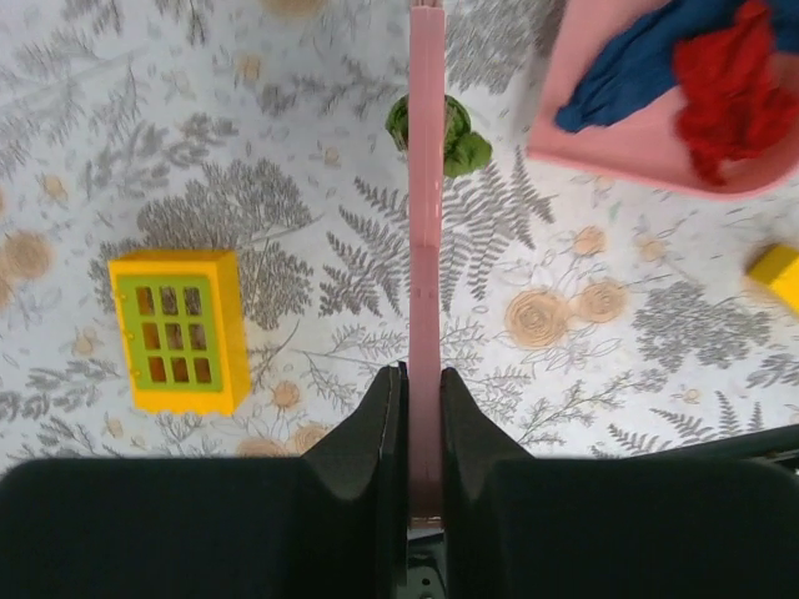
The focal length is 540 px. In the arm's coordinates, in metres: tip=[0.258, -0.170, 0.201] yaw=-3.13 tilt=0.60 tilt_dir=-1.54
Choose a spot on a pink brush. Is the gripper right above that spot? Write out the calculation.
Pink brush: pixel (427, 350)
Spot straight below the gripper: (433, 254)
Error right in the picture: about 0.002 m
Error up in the picture: about 0.018 m (measured parallel to the ground, though from here the point appears below the landing spot)
Picture right, in the arm's axes = (cos(yaw), sin(yaw)) = (cos(-3.13), sin(-3.13)) = (-1.000, -0.012)
Picture up, in the arm's axes = (-sin(yaw), cos(yaw)) = (0.012, -1.000)
Move = error right * picture right + error up * picture up = 0.002 * (-1.000, -0.012) + 0.018 * (0.012, -1.000) = (-0.002, -0.018) m
Target = tip + move = (0.258, -0.170) + (-0.002, -0.018) = (0.256, -0.188) m
Length of the move = sqrt((-0.002)^2 + (-0.018)^2) = 0.018 m
Lined up (within 0.02 m)? 0.018 < 0.02, so yes
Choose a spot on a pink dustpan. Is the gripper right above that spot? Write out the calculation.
Pink dustpan: pixel (629, 150)
Spot straight below the gripper: (433, 254)
Error right in the picture: about 0.102 m
Error up in the picture: about 0.062 m
Picture right, in the arm's axes = (cos(yaw), sin(yaw)) = (cos(-3.13), sin(-3.13)) = (-1.000, -0.012)
Picture up, in the arm's axes = (-sin(yaw), cos(yaw)) = (0.012, -1.000)
Move = error right * picture right + error up * picture up = 0.102 * (-1.000, -0.012) + 0.062 * (0.012, -1.000) = (-0.101, -0.063) m
Target = tip + move = (0.258, -0.170) + (-0.101, -0.063) = (0.157, -0.233) m
Length of the move = sqrt((-0.101)^2 + (-0.063)^2) = 0.119 m
Lined up (within 0.02 m)? 0.119 >= 0.02, so no
